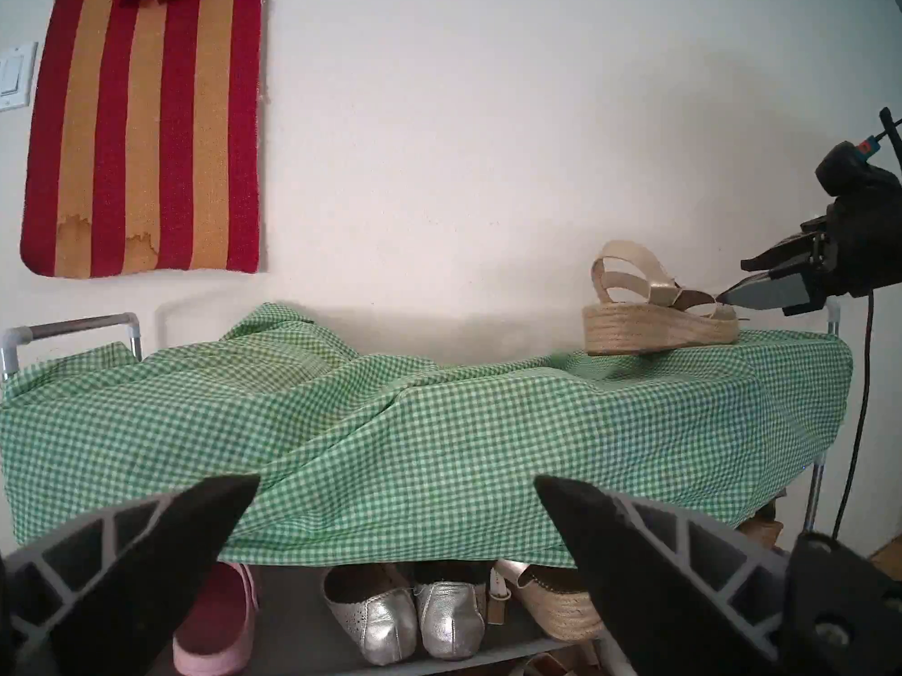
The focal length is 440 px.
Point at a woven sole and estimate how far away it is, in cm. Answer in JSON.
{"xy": [614, 328], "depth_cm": 44.6}
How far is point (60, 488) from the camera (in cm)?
27.6
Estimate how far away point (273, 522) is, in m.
0.31
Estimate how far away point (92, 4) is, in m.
0.53
